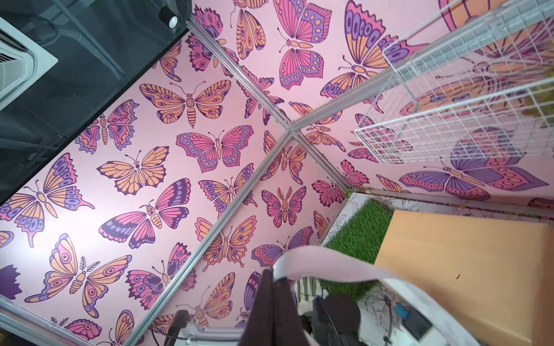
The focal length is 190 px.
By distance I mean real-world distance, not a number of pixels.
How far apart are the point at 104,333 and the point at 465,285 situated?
1001 millimetres

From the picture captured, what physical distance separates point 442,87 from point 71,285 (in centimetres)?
112.2

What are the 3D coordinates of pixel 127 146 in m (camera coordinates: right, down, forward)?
(-0.514, -0.076, 0.691)

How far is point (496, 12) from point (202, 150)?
77.1 centimetres

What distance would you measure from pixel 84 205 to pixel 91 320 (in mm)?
358

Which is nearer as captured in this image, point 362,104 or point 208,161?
point 362,104

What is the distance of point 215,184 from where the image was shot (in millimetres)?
779

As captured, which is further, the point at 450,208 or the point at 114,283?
the point at 114,283

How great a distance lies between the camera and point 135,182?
2.283ft

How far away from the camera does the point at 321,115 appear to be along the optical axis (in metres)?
0.607

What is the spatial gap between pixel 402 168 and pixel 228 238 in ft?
2.194

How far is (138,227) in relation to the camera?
695 mm

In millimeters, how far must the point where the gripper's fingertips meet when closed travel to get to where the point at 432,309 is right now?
322

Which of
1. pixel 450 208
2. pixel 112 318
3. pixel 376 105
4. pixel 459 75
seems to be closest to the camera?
pixel 459 75

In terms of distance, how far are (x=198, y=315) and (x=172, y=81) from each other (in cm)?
83.9

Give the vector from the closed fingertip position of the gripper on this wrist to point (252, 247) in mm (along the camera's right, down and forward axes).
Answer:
(-84, 255, 726)

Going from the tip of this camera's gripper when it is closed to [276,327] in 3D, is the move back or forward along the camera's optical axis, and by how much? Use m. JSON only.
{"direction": "back", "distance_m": 0.033}

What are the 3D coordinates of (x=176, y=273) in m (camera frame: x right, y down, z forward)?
(-0.358, 0.363, 0.727)

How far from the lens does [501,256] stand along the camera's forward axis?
0.304 metres

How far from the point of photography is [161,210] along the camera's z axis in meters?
0.719

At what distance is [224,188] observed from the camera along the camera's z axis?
0.789 metres

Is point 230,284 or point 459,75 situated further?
point 230,284

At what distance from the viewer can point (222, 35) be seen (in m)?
0.701

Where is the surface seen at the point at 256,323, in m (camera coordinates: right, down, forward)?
(-0.005, 0.047, 0.064)

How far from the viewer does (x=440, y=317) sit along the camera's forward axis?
0.273m

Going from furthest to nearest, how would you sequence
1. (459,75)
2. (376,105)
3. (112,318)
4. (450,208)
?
(112,318) → (450,208) → (376,105) → (459,75)

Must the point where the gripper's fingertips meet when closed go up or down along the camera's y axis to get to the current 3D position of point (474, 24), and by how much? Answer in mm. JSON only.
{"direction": "up", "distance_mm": 235}
